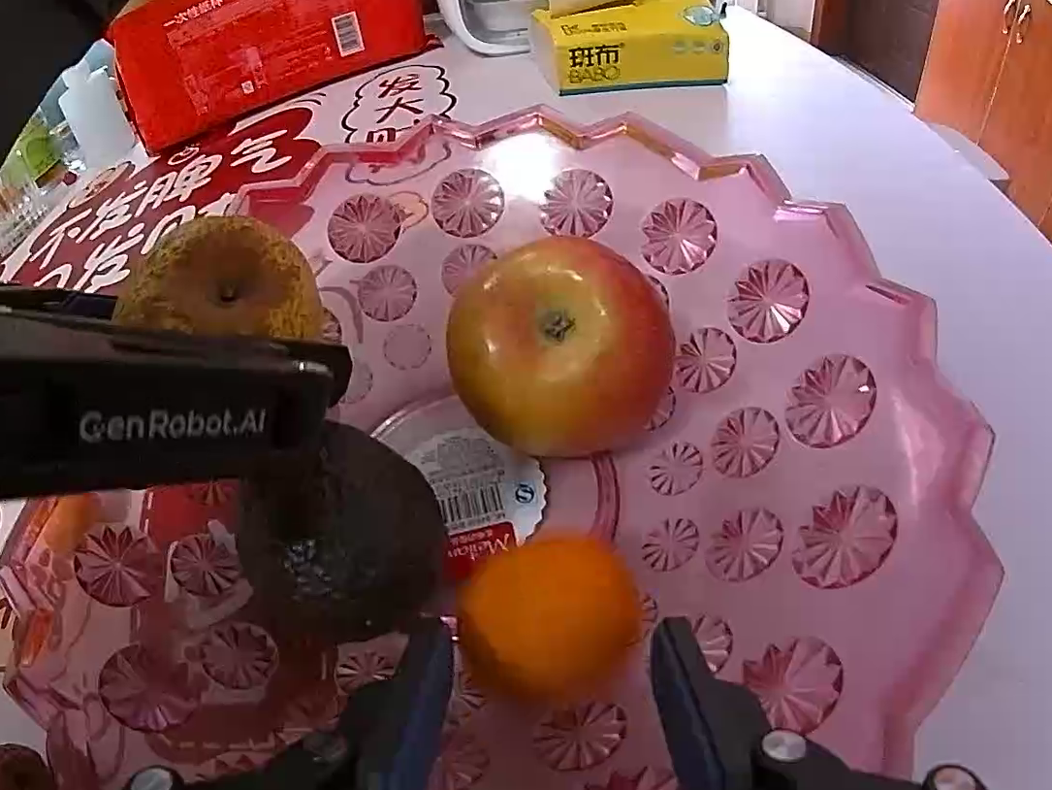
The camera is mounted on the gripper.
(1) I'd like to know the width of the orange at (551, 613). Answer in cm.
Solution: 3.6 cm or so.
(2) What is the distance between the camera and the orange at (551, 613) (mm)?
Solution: Around 109 mm.
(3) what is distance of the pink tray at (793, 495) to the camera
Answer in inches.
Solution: Estimated at 6.0 in.
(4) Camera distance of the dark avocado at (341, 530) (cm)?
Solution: About 13.2 cm.
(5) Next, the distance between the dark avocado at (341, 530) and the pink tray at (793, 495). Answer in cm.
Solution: Looks like 11.6 cm.
